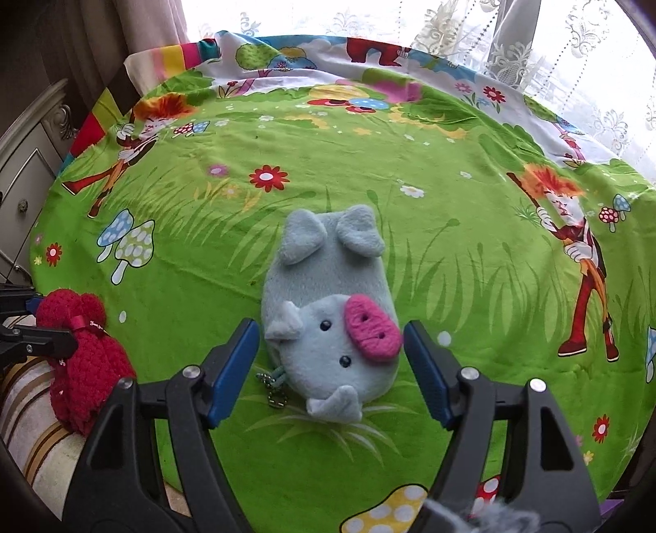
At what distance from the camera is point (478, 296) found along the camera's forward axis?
0.503 ft

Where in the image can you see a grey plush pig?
[328, 323]

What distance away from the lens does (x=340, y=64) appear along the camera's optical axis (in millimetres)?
368

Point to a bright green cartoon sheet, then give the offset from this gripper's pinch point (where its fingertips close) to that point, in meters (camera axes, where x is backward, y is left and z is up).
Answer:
[328,135], offset (-0.125, 0.005, 0.166)

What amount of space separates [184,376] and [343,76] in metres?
0.473

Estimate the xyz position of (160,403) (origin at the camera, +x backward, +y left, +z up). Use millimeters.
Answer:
(-59, 57, -50)

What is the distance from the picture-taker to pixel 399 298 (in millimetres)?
155

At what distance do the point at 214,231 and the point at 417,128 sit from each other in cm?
25.4

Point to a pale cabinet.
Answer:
(29,172)

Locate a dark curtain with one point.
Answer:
(135, 29)

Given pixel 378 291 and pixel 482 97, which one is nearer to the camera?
pixel 378 291

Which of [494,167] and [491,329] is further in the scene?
[494,167]

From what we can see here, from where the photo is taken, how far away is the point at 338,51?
1.216ft

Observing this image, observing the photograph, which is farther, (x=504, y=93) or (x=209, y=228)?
(x=504, y=93)

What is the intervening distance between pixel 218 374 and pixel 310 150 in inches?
8.66

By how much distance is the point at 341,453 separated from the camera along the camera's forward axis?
0.345 ft

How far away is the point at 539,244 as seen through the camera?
17.6 centimetres

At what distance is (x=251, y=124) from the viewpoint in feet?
0.894

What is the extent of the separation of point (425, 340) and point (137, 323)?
18.7 centimetres

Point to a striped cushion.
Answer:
[29, 414]

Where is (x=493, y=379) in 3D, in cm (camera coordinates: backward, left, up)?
(-12.1, -10.3, -7.9)

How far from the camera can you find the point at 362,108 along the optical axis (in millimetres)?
296
